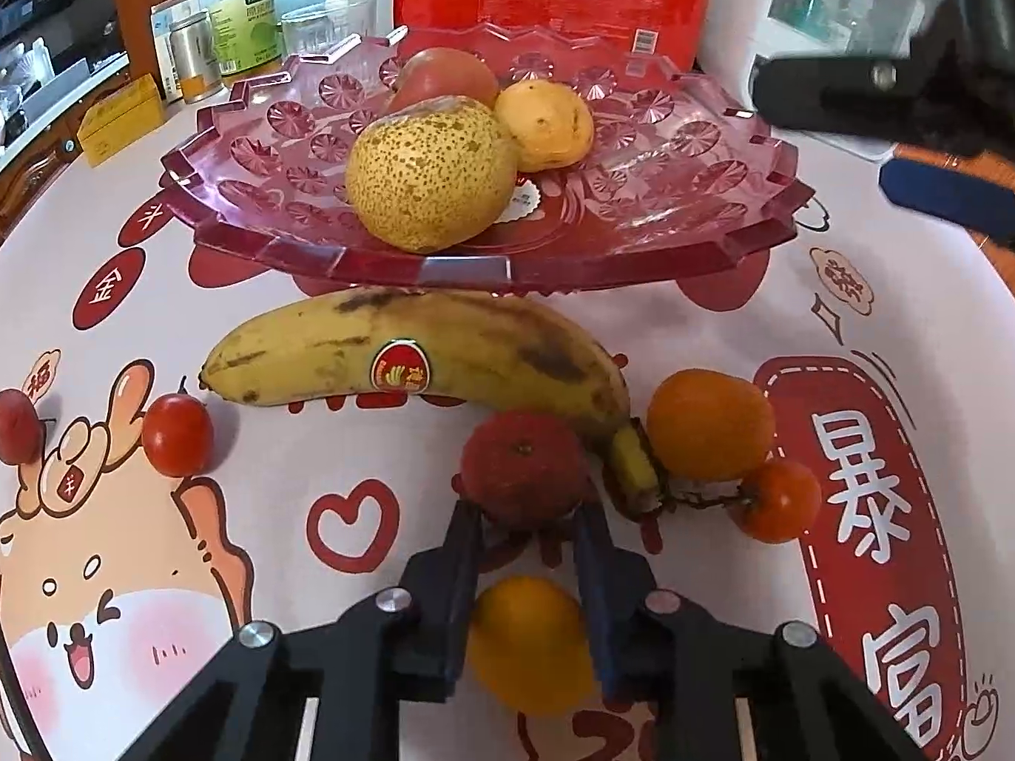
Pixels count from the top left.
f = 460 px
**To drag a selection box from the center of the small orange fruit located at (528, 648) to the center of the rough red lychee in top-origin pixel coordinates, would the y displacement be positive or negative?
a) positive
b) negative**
b

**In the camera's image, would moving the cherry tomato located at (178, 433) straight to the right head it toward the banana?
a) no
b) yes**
b

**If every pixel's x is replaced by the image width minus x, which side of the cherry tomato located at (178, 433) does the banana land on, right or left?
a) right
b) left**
b

